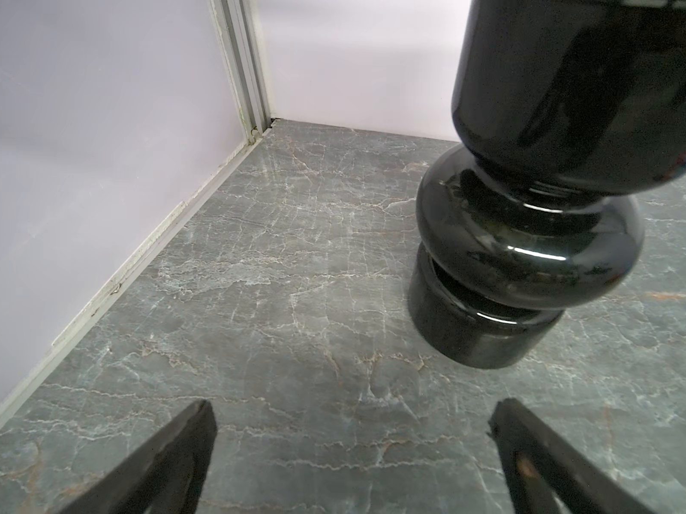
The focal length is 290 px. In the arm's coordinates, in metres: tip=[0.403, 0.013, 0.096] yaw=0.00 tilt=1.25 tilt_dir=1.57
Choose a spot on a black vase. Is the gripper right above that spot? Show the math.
Black vase: at (526, 249)
Going straight down, the gripper lands at: (349, 471)
Gap right in the image ≈ 0.078 m
Gap up in the image ≈ 0.059 m
Image right, in the arm's axes = (cos(yaw), sin(yaw)) = (cos(0.00), sin(0.00)) = (1.000, 0.000)
Image up, in the arm's axes = (-sin(yaw), cos(yaw)) = (0.000, 1.000)
Move = gap right × image right + gap up × image up = 0.078 × (1.000, 0.000) + 0.059 × (0.000, 1.000) = (0.078, 0.059) m
Target = tip + move = (0.403, 0.013) + (0.078, 0.059) = (0.481, 0.072) m
Distance to move = √(0.078² + 0.059²) = 0.098 m
Lined up (within 0.02 m)? 0.098 ≥ 0.02, so no
